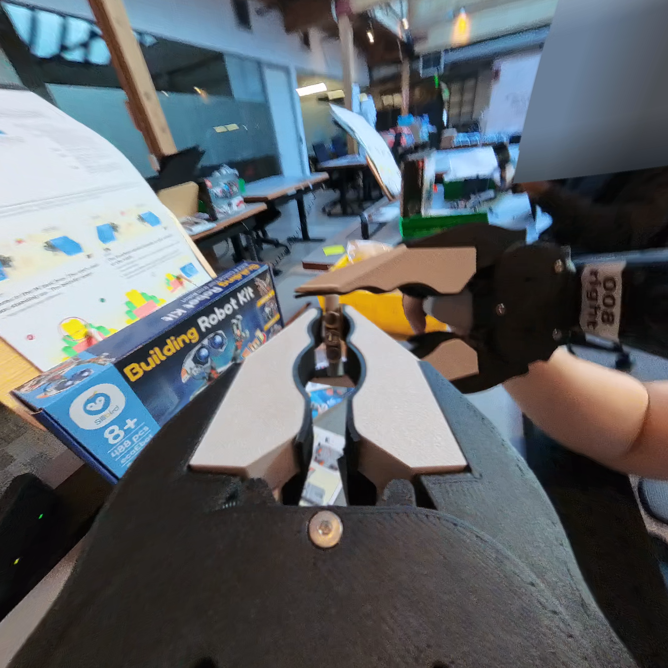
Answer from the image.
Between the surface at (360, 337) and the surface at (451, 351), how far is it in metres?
0.08 m

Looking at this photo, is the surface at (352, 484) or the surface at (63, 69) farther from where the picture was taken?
the surface at (63, 69)

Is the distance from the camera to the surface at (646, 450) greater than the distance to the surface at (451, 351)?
yes

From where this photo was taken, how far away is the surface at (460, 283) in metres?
0.16 m

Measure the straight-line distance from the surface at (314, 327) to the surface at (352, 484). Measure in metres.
0.33 m

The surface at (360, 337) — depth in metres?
0.11 m

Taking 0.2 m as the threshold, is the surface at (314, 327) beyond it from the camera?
no

